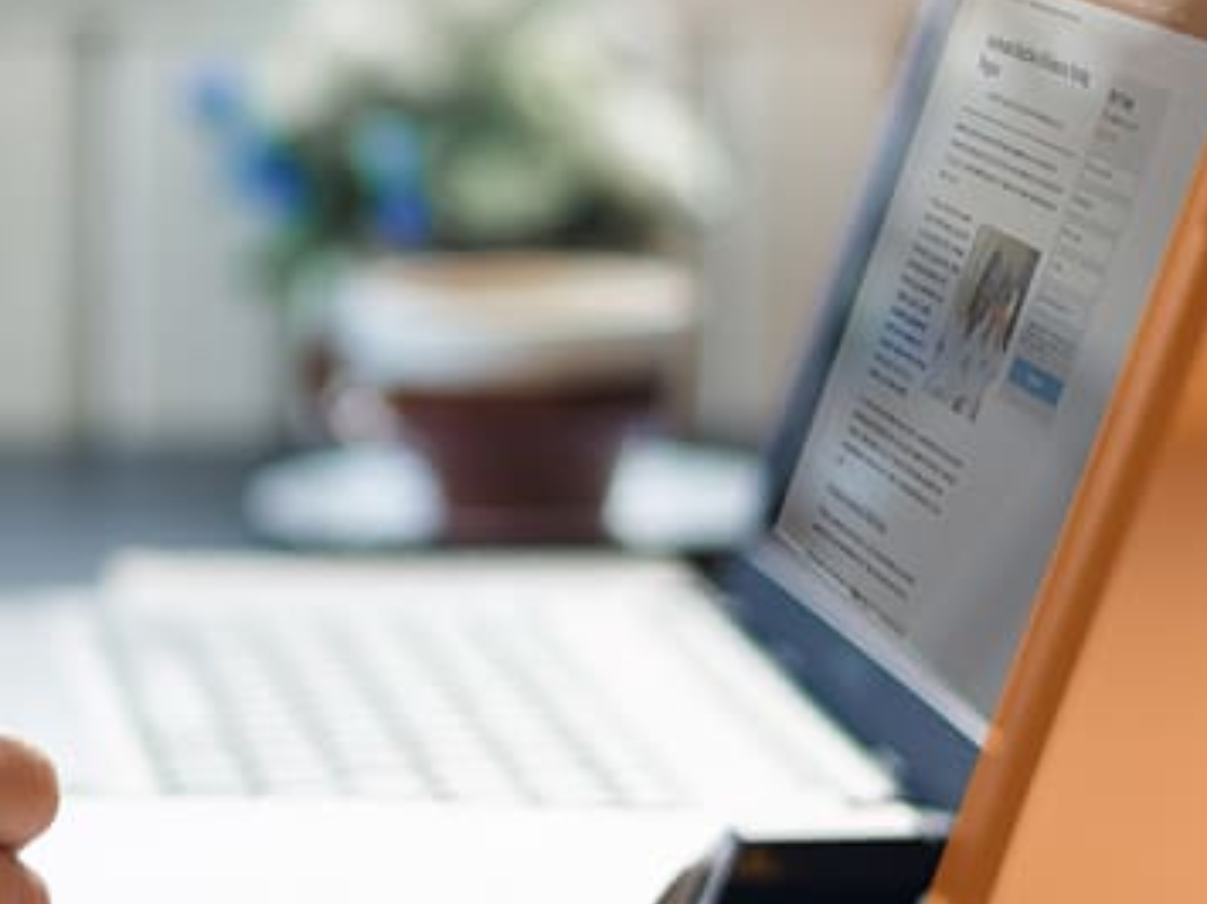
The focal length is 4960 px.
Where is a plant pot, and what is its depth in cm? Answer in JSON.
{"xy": [515, 375], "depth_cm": 167.8}
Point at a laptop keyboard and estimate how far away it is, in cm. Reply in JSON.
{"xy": [470, 708], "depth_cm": 125.7}
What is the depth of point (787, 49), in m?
2.235
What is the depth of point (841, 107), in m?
2.238
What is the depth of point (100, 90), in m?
2.226
